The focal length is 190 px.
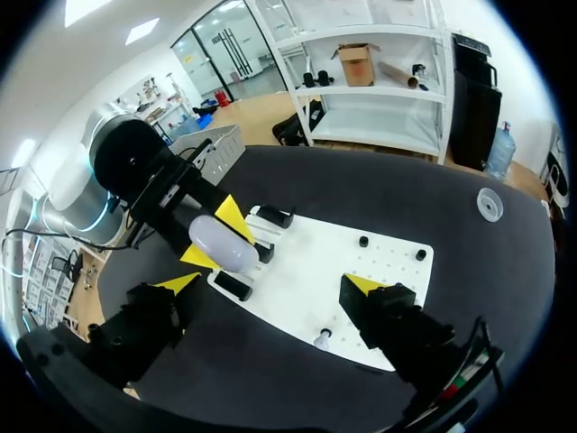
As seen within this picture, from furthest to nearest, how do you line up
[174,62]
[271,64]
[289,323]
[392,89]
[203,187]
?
[174,62] → [271,64] → [392,89] → [289,323] → [203,187]

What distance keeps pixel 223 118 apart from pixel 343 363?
12.395ft

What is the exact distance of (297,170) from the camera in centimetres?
37.3

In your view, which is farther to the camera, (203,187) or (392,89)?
(392,89)

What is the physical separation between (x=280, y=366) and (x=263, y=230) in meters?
0.204

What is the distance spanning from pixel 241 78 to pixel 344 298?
426.0 cm

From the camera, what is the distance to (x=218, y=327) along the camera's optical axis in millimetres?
228

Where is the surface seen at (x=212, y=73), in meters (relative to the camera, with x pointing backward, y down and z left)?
(-3.254, -3.046, 1.443)

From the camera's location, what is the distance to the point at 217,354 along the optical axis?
0.201m

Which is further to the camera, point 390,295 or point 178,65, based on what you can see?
point 178,65

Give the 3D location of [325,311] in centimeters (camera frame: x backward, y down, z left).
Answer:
(-19.4, 11.7, -5.6)

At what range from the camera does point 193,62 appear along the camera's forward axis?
10.078 ft

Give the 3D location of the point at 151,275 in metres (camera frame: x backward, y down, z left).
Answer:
(-0.340, 0.145, 0.282)

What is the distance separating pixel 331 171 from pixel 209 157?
266 millimetres

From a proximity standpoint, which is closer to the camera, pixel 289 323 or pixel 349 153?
pixel 289 323

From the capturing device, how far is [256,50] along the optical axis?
259.2cm

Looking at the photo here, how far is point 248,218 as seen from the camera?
0.327m

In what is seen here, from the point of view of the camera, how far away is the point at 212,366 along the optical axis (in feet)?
0.622

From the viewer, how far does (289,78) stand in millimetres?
1158

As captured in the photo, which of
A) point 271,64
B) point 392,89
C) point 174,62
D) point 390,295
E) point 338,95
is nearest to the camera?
point 390,295

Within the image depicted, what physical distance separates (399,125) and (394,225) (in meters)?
1.488

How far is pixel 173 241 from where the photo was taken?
14.8 centimetres

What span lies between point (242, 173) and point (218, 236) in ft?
1.088
